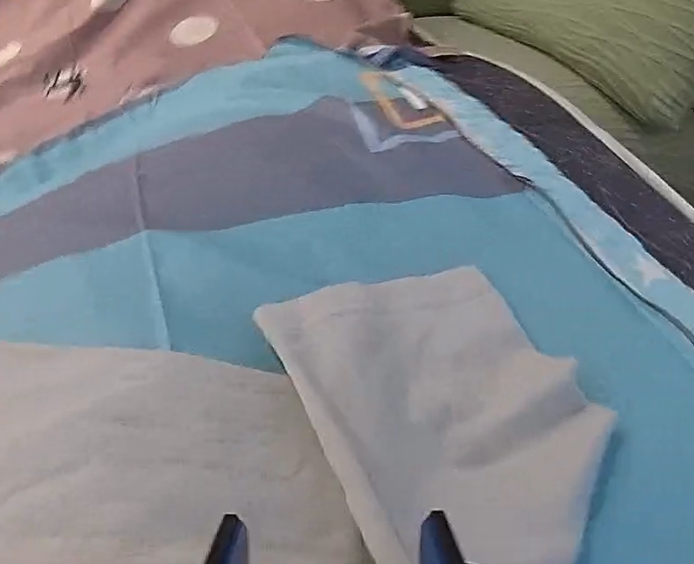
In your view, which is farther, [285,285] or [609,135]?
[609,135]

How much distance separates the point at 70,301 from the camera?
232 mm

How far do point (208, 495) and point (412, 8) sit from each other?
3.238ft

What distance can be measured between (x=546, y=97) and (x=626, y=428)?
0.441 metres

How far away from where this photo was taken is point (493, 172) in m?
0.356

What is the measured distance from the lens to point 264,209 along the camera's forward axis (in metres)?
0.300

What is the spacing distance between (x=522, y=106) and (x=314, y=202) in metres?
0.295

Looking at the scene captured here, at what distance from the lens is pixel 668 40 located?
20.59 inches

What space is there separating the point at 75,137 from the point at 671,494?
0.667 m

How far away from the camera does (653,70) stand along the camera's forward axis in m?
0.539

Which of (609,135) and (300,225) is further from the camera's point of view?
(609,135)

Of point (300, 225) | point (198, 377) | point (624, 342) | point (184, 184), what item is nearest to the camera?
point (198, 377)

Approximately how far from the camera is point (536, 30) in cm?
71.2

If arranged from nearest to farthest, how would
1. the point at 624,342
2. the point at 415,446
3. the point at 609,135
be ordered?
the point at 415,446
the point at 624,342
the point at 609,135

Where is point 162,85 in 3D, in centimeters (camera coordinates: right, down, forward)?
(-23.2, -26.3, 64.0)

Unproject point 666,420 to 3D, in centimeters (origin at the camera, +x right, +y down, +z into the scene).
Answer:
(13.9, 5.3, 20.0)

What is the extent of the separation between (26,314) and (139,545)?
0.476 feet

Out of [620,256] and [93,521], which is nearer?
[93,521]

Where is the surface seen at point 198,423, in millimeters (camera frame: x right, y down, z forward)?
(-52, 47, 177)

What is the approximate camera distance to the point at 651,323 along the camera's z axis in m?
0.246

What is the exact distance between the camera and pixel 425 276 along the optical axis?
256mm

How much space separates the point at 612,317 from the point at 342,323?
140 millimetres

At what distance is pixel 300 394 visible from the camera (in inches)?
7.11
